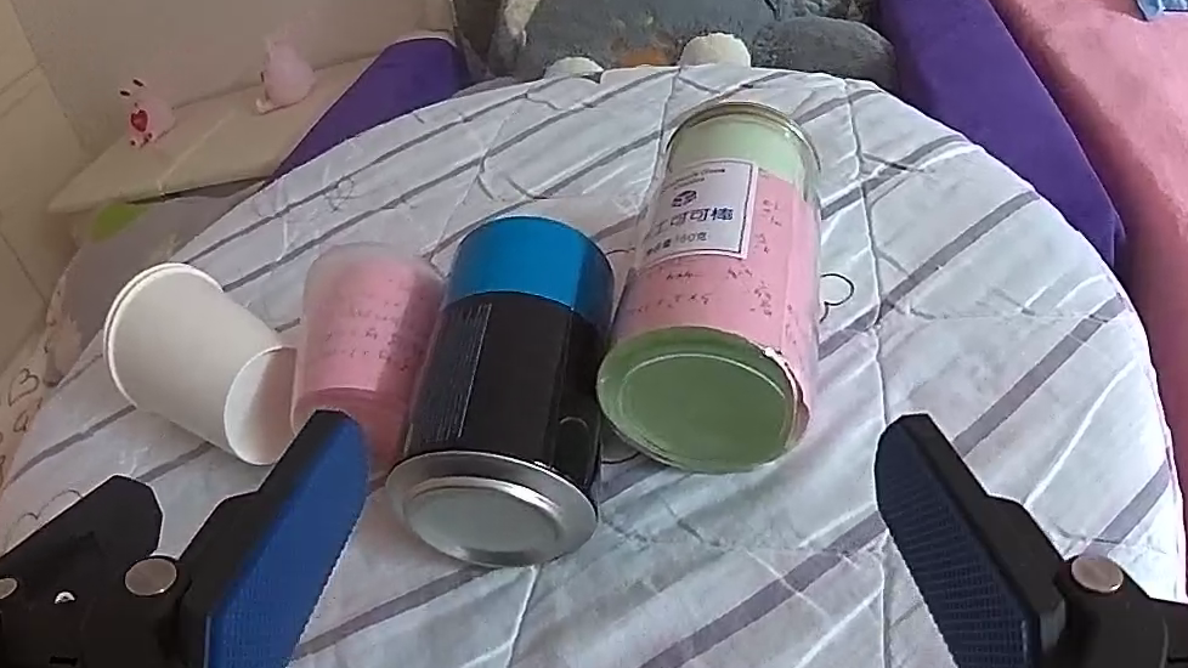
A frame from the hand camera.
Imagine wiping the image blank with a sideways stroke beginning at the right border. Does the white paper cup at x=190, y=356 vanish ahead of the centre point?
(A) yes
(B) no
(B)
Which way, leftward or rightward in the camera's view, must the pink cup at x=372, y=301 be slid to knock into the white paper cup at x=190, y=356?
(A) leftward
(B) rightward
(A)
